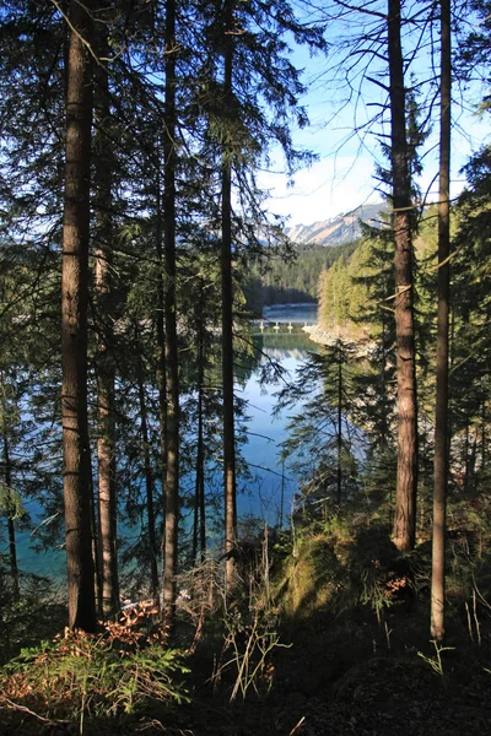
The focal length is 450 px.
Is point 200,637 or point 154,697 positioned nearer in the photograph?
point 154,697

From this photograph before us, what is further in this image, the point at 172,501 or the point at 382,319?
the point at 382,319

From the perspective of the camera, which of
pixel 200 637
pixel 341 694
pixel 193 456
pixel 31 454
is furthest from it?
pixel 193 456

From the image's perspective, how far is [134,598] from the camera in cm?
1225

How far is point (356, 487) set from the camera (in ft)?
41.2

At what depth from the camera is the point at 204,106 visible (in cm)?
448

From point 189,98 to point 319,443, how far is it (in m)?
10.0

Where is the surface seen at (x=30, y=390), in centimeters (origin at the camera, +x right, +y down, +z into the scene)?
(-354, 37, 741)

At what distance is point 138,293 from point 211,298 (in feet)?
11.2

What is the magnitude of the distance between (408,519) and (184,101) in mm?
6007

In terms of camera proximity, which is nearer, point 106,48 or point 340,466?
point 106,48

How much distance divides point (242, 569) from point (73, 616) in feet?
10.1

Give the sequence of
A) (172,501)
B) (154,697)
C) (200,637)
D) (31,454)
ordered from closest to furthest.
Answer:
(154,697) → (200,637) → (172,501) → (31,454)

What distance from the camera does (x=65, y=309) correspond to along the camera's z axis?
3951mm

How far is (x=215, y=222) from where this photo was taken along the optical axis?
25.5 ft

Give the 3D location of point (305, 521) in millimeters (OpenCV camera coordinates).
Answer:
(1027, 2657, 7770)

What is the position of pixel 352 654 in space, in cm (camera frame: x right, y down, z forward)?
(101, 270, 425)

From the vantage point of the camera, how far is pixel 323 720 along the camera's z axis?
3068 millimetres

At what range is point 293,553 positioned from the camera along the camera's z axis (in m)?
6.46

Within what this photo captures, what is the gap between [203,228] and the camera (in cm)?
809

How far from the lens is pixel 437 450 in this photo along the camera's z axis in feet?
13.4

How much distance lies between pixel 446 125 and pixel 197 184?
11.3 ft

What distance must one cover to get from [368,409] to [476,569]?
714 centimetres
